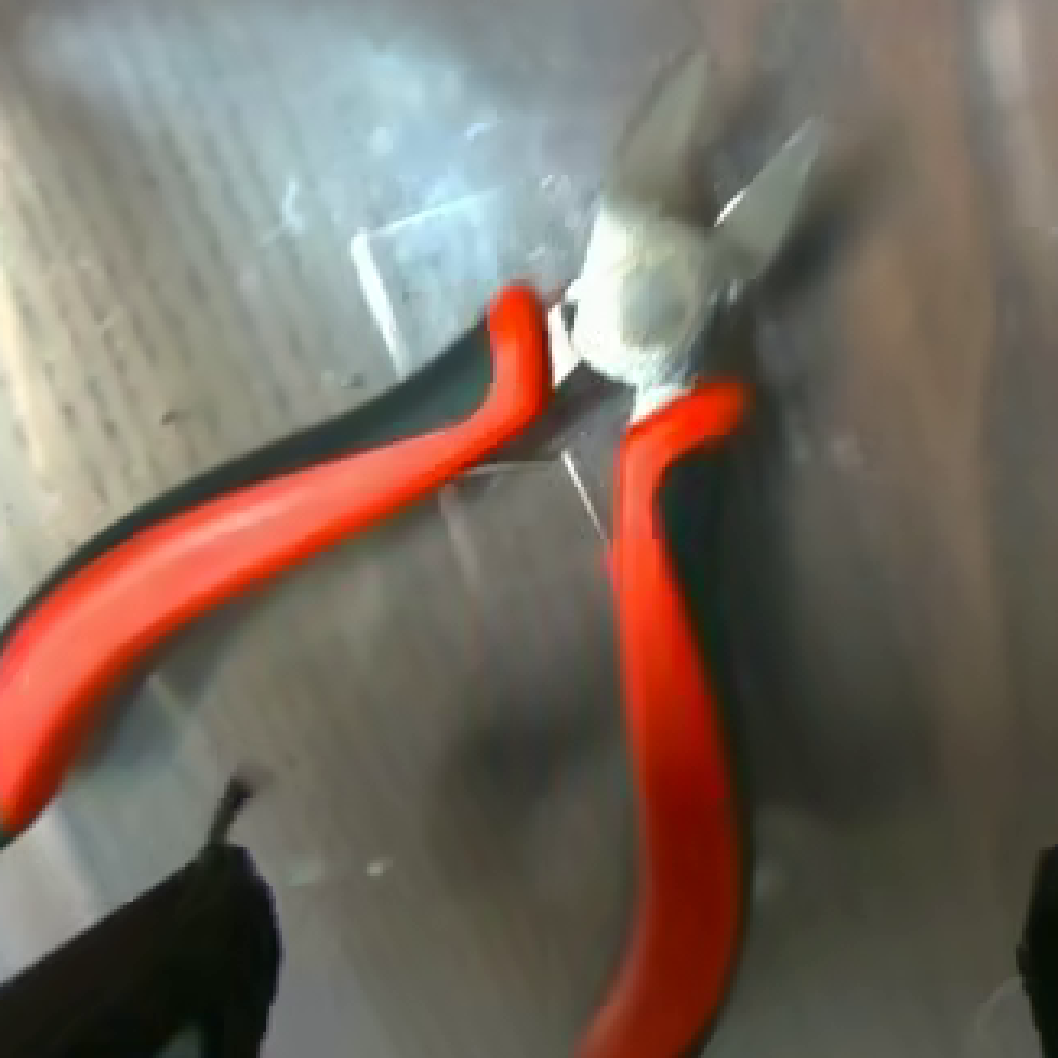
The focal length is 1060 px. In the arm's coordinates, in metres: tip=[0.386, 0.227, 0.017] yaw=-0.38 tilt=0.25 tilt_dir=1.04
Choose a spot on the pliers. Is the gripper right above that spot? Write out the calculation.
Pliers: at (653, 618)
Going straight down, the gripper lands at: (635, 839)
Gap right in the picture ≈ 0.001 m
Gap up in the picture ≈ 0.024 m
Picture right, in the arm's axes = (cos(yaw), sin(yaw)) = (cos(-0.38), sin(-0.38)) = (0.929, -0.371)
Picture up, in the arm's axes = (-sin(yaw), cos(yaw)) = (0.371, 0.929)
Move = gap right * picture right + gap up * picture up = 0.001 * (0.929, -0.371) + 0.024 * (0.371, 0.929) = (0.010, 0.022) m
New position = tip + move = (0.386, 0.227) + (0.010, 0.022) = (0.396, 0.249) m
Distance to move = sqrt(0.010^2 + 0.022^2) = 0.024 m
Lined up (within 0.02 m)? 0.024 >= 0.02, so no
